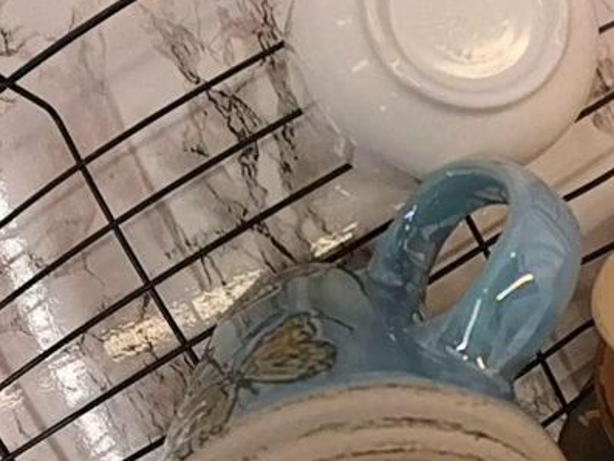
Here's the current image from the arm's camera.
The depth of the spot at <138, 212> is 21.2 cm.
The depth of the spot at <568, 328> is 21.6 cm.
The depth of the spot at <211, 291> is 21.3 cm.
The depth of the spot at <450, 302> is 21.7 cm.
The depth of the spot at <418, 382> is 7.6 cm.
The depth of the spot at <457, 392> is 7.6 cm.
